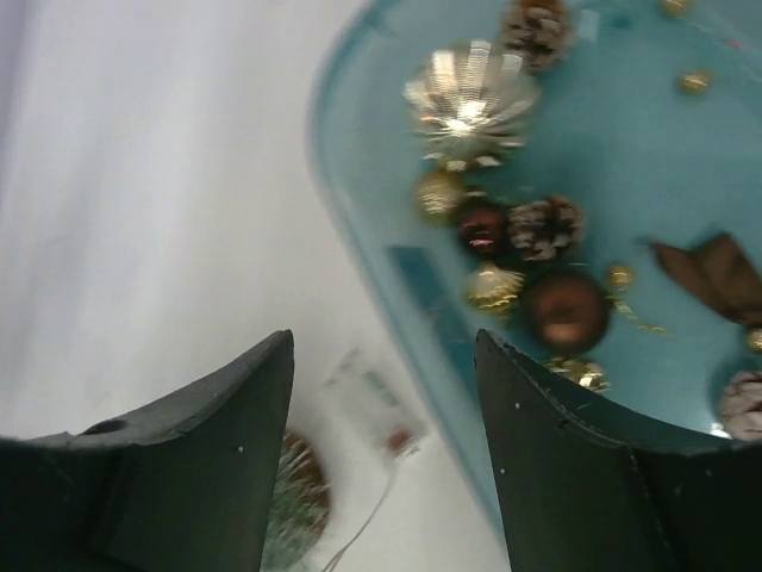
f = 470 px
Relative to the end effector, the dark ball seen at (x=567, y=306) falls on the right.
The gold glitter ball seen at (x=697, y=82) lies to the gripper's right.
The gap from the gripper tips to the teal tray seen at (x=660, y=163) is around 21 centimetres.
Measured along the approach axis, the fingertips are short of the dark ball seen at (x=567, y=306) by 6 centimetres.
The left-right offset of the brown bow with respect to the end effector is 17 centimetres right.
